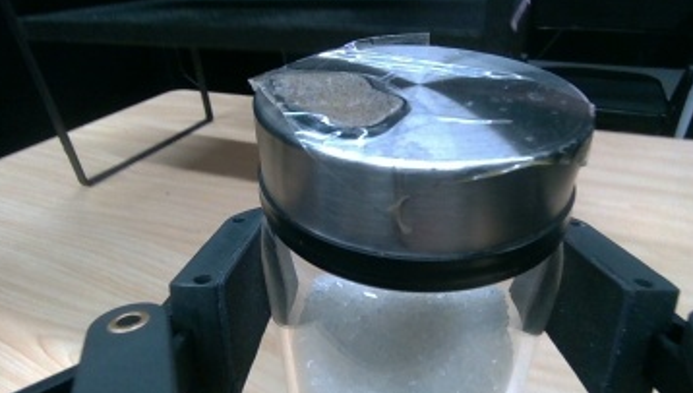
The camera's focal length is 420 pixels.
> What is the depth value of the taped metal lid near column 421, row 151? [cm] Tell me briefly.
Somewhere near 5.6 centimeters.
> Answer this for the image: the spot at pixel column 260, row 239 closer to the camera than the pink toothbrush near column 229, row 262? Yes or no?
I can't answer that: there isn't a pink toothbrush in the photo.
> What's the distance from my viewpoint to the spot at pixel column 583, row 353? [cm] Tell me briefly.
Close to 7.7 centimeters.
> Point to a jar.
column 411, row 359
